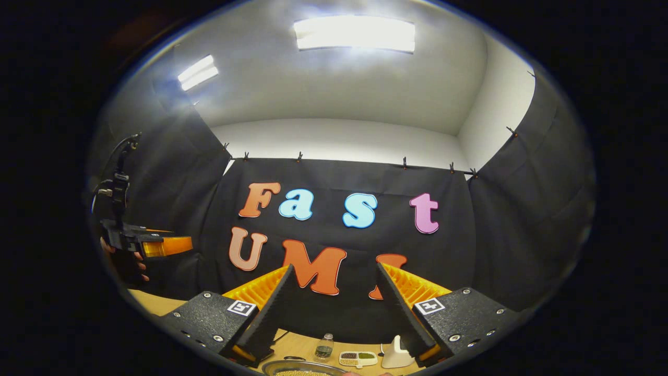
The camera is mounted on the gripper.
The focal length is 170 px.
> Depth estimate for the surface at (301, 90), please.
approx. 205cm
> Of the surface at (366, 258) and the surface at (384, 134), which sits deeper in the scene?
the surface at (384, 134)
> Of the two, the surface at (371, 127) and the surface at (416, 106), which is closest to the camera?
the surface at (416, 106)
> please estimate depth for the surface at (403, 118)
approx. 230cm
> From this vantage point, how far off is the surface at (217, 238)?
approx. 80cm
